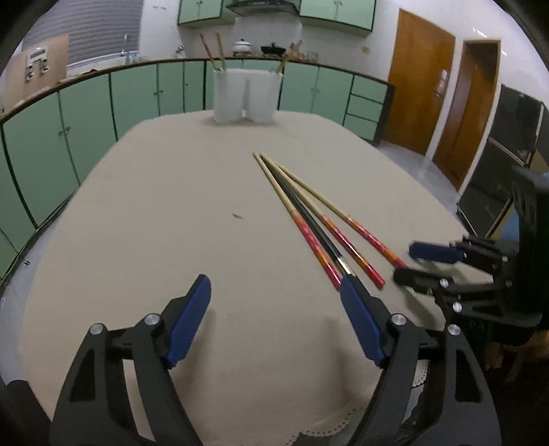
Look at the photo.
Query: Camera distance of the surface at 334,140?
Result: 41.0 cm
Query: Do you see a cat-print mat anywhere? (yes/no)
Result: no
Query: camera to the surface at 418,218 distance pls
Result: 23.5 cm
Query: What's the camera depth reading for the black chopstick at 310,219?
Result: 19.9 cm
